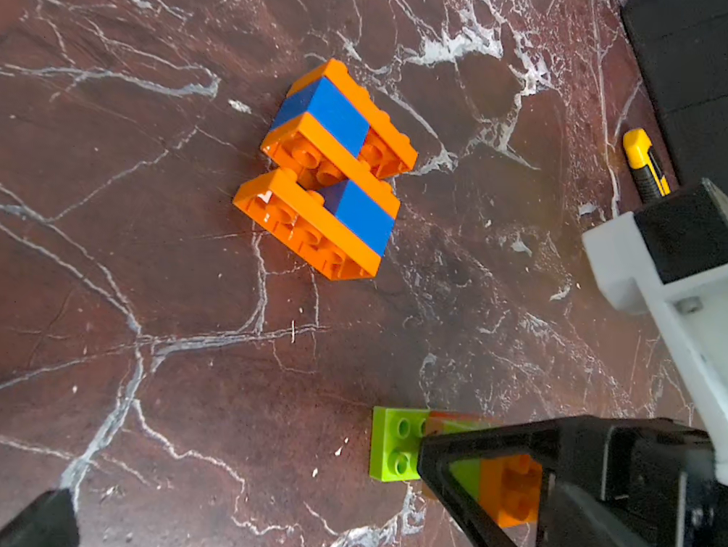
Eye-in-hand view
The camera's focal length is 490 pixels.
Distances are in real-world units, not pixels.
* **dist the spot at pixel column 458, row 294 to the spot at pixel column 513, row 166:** 0.111m
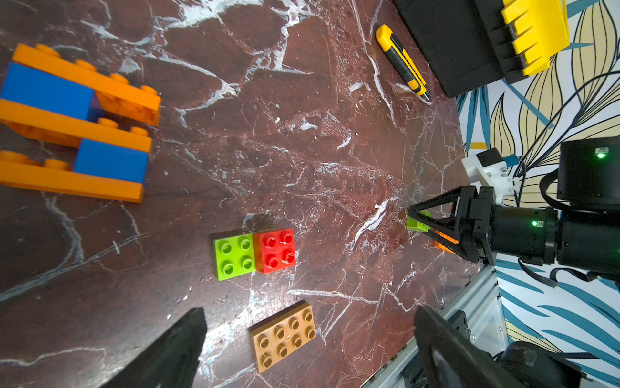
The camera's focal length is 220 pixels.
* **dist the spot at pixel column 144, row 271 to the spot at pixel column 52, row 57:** 0.132m
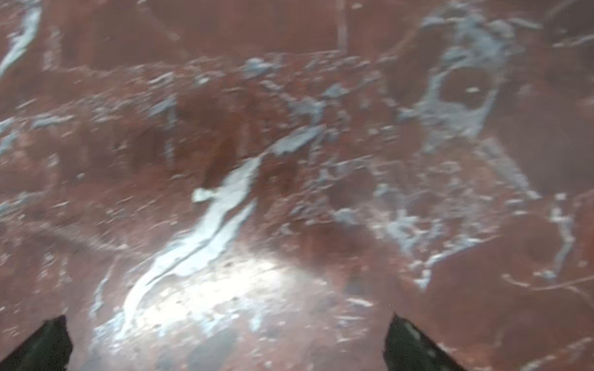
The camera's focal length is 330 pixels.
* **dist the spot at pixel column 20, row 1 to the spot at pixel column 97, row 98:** 0.049m
